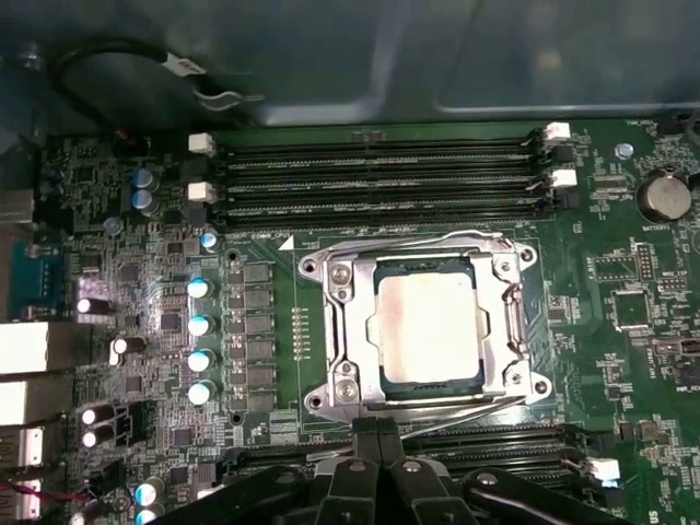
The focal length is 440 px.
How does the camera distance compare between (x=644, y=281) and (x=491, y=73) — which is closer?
(x=491, y=73)

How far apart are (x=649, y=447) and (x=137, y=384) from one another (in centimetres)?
21.3

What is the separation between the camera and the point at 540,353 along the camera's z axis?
0.183 m

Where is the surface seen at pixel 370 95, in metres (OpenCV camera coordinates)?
(0.009, -0.069, 0.175)

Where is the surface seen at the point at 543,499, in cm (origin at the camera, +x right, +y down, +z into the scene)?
(4.4, 5.3, 9.8)

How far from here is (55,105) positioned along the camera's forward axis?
0.156 m

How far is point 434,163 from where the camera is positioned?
18.9 cm

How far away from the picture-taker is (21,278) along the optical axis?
0.167m

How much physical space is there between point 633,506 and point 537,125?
168 mm

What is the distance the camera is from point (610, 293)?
0.619 ft

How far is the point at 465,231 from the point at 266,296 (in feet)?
0.286

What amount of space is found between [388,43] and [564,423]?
163 mm

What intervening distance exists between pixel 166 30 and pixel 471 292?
0.469 ft

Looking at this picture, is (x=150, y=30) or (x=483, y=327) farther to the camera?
(x=483, y=327)

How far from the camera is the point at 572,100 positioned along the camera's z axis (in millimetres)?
186

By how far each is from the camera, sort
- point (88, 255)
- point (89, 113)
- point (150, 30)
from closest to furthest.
point (150, 30) → point (89, 113) → point (88, 255)

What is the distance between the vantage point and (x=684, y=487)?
7.05 inches

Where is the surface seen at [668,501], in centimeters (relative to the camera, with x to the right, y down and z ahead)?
(13.3, 9.7, 17.8)

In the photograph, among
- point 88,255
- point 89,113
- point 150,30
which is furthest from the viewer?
point 88,255

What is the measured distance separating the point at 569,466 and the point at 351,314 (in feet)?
0.346

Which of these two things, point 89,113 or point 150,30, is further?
point 89,113

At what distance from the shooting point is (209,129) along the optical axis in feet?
0.624

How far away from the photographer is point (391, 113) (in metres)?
0.188
